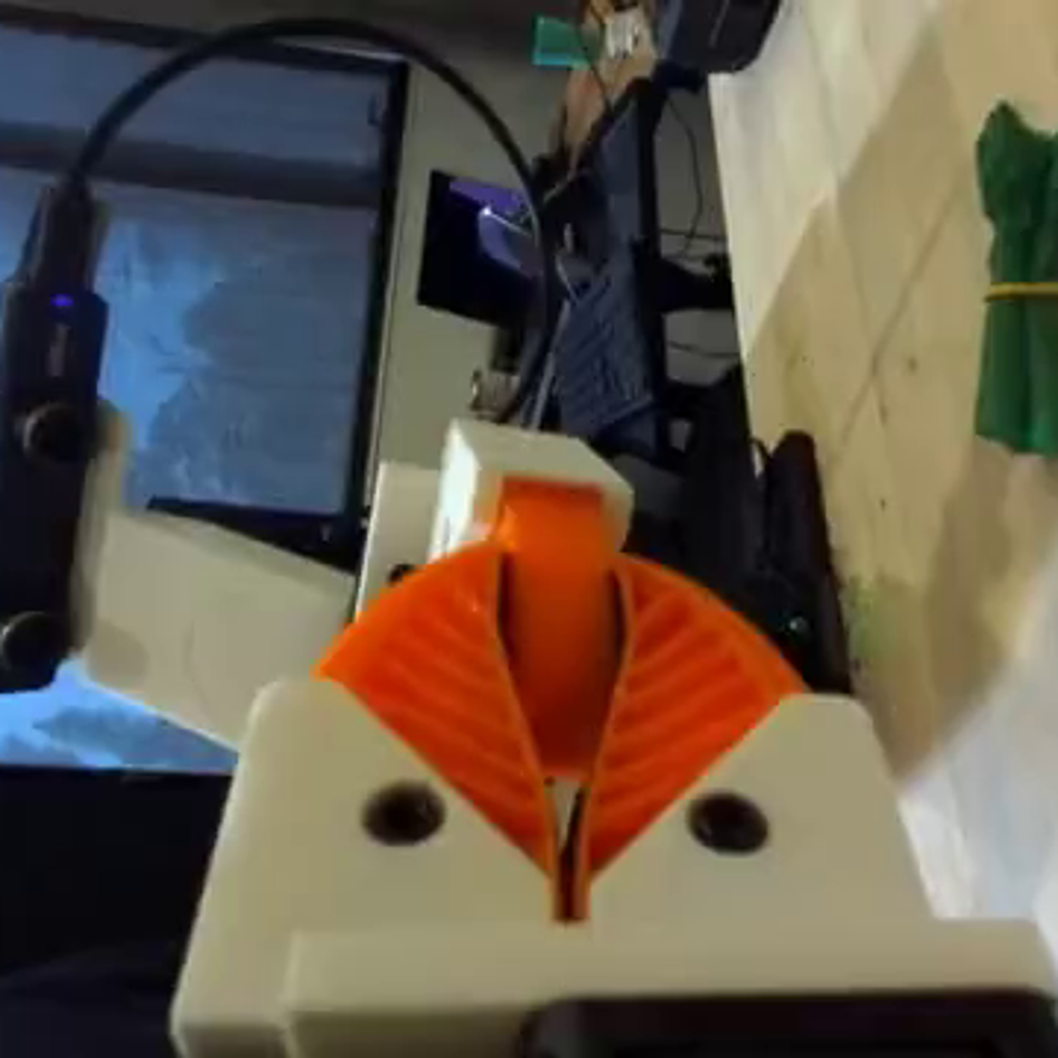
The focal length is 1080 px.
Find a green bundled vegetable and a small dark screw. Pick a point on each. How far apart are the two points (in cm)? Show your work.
Green bundled vegetable: at (1044, 174), depth ~ 29.5 cm
Small dark screw: at (727, 818), depth ~ 11.5 cm
Gap across the image ~ 17.4 cm
Depth gap = 29.5 - 11.5 = 18.0 cm
Distance = sqrt(gap across the image**2 + depth gap**2) = sqrt(17.4**2 + 18.0**2) = 25.0 cm
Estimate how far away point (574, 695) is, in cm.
15.0
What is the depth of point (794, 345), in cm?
51.3
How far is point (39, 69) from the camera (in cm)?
238.1
